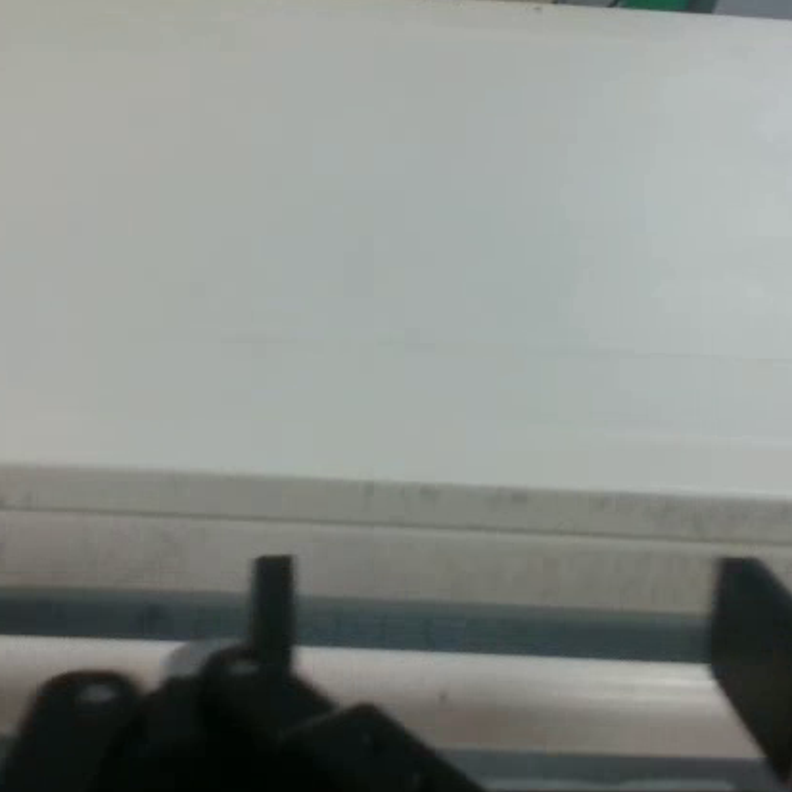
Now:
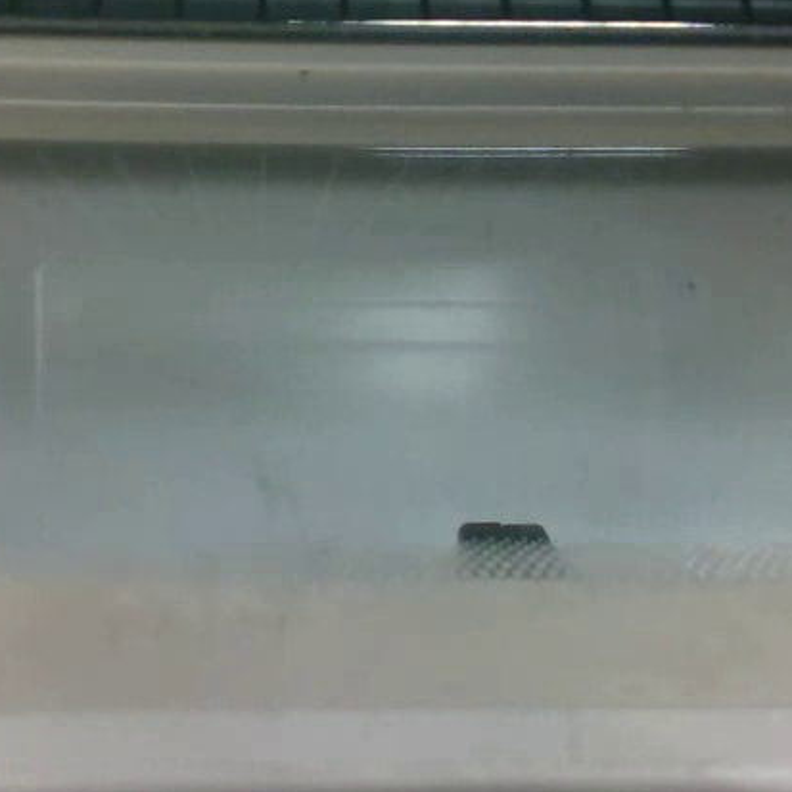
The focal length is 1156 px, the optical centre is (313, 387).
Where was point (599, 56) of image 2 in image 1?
out of view
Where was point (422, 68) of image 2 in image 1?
out of view
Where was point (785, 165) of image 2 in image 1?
out of view
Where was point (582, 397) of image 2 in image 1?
out of view
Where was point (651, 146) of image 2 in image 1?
out of view
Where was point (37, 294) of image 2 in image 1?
out of view
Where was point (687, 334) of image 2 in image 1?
out of view
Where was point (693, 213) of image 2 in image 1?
out of view
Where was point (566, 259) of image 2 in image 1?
out of view
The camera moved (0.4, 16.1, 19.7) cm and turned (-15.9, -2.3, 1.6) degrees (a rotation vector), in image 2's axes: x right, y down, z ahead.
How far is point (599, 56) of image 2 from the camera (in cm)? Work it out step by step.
Match in image 1: out of view, so can't triangulate
Estimated depth ≈ 30.9 cm
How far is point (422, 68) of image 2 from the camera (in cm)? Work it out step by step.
Match in image 1: out of view, so can't triangulate
Estimated depth ≈ 31.2 cm
